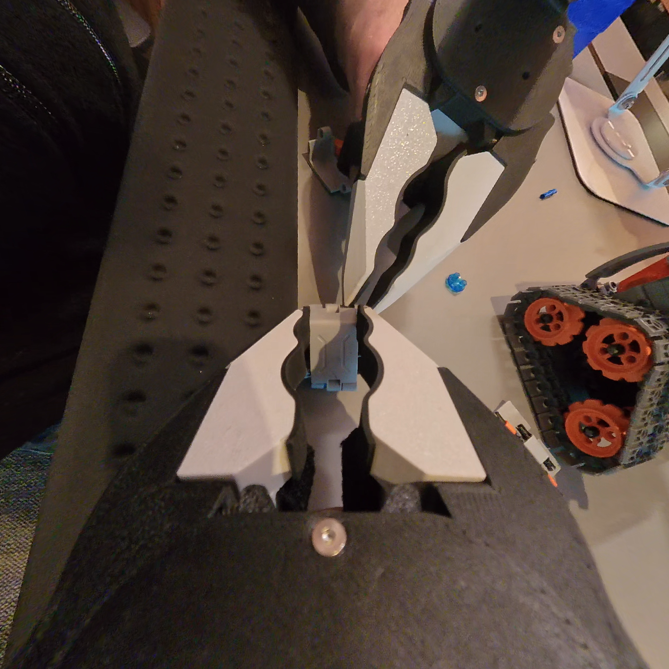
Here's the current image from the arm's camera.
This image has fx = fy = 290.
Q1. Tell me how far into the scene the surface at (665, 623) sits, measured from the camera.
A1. Looks like 18.6 centimetres.

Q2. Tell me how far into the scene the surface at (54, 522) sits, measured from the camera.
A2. Looks like 10.4 centimetres.

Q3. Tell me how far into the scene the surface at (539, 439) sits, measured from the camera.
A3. Looks like 20.5 centimetres.

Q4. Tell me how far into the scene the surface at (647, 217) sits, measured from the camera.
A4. Looks like 36.3 centimetres.

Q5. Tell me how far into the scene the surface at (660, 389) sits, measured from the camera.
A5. Looks like 15.7 centimetres.

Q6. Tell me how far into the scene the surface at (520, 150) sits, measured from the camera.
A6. Looks like 14.6 centimetres.

